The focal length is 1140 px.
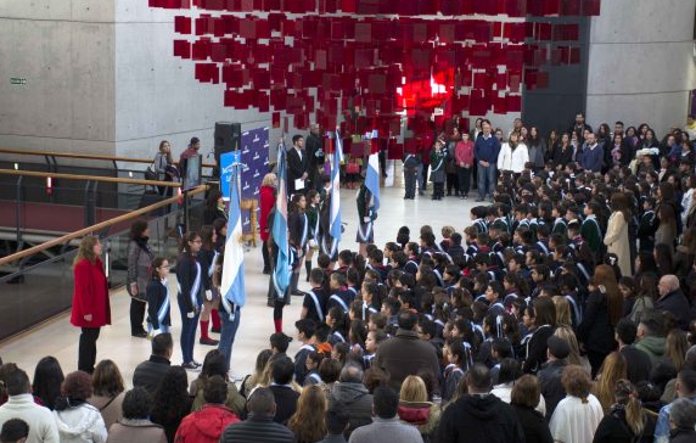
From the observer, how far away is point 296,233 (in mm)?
14105

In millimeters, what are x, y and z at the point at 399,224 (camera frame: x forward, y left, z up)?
(19445, -879, -52)

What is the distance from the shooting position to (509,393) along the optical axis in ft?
22.9

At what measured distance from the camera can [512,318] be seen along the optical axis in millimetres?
8640

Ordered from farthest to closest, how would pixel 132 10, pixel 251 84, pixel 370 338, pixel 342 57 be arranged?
pixel 132 10 → pixel 370 338 → pixel 251 84 → pixel 342 57

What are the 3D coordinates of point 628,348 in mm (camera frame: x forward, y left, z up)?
(7828, -1918, -870)

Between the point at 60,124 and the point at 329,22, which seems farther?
the point at 60,124

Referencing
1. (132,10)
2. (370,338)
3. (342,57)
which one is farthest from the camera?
(132,10)

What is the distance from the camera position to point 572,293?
10428 millimetres

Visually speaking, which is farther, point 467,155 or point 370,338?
point 467,155

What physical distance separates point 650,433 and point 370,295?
12.2 feet

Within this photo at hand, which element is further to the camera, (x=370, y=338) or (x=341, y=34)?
(x=370, y=338)

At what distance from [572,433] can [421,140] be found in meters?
1.99

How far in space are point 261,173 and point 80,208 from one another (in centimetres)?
311

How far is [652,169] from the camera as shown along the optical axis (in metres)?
18.0

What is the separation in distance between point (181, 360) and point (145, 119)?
30.2 ft

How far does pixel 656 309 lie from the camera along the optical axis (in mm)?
8781

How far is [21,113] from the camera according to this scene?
19.7 metres

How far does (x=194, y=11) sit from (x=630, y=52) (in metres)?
10.4

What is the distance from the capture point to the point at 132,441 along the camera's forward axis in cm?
630

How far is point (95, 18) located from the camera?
63.0 feet

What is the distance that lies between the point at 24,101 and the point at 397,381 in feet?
44.6

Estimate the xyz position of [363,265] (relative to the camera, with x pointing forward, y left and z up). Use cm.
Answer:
(1155, -15, -45)
